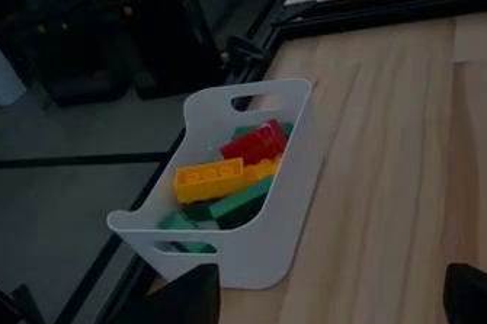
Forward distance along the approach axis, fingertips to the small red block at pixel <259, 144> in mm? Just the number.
360
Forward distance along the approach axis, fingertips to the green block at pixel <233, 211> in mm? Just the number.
291
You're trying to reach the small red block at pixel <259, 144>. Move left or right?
left
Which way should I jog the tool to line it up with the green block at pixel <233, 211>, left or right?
left
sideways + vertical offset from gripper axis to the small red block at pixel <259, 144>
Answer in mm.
left: 48 / down: 45
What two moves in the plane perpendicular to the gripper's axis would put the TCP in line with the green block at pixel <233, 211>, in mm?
left: 67 / down: 89
